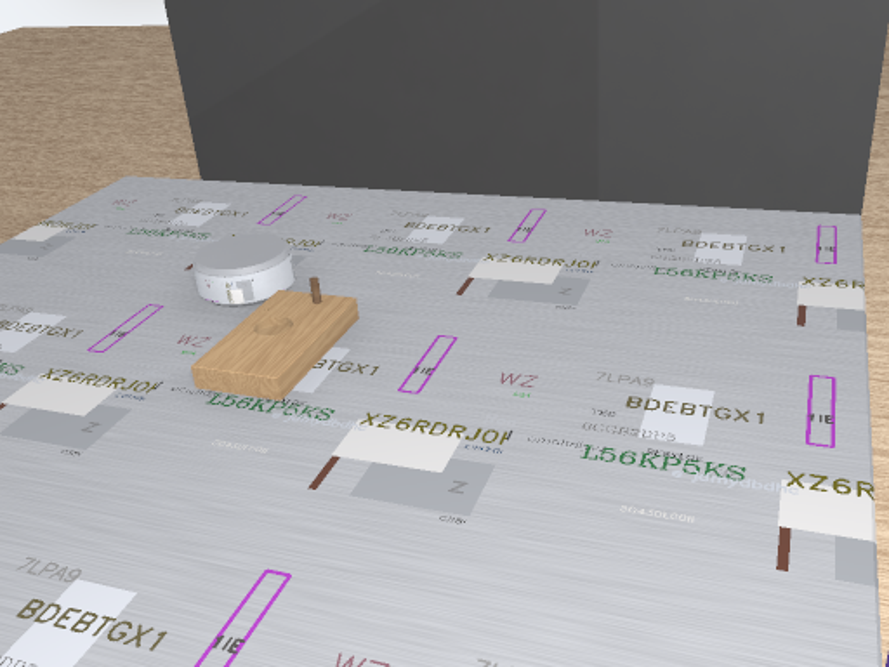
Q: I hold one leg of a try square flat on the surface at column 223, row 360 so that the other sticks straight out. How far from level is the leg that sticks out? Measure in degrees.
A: approximately 89 deg
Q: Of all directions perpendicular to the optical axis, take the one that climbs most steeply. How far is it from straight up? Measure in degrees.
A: approximately 28 deg
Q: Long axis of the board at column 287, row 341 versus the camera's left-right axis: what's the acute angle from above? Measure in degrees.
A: approximately 69 deg
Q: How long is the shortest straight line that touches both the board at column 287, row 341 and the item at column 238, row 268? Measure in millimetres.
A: approximately 19 mm
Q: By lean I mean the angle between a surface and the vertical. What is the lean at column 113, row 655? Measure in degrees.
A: approximately 90 deg
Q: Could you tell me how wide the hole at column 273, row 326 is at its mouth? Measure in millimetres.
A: approximately 30 mm
